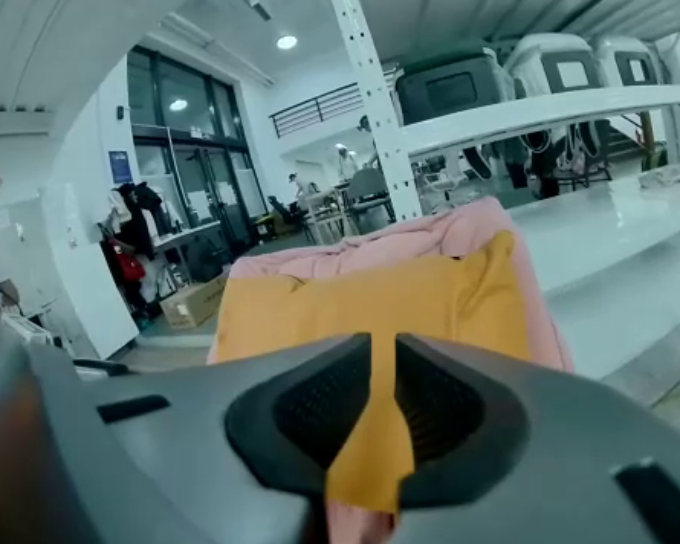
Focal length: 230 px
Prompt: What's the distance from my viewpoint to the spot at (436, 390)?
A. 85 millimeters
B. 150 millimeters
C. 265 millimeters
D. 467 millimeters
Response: A.

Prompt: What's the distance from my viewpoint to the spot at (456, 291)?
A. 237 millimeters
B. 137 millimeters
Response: A.

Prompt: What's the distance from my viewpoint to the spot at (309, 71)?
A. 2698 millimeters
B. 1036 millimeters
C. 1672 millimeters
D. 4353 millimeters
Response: D.

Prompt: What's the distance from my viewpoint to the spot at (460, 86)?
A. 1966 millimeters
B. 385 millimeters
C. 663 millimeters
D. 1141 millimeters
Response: B.

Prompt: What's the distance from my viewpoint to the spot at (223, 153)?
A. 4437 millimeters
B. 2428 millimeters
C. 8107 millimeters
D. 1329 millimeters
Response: A.

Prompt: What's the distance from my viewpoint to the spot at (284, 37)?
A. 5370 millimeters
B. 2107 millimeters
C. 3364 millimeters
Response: C.

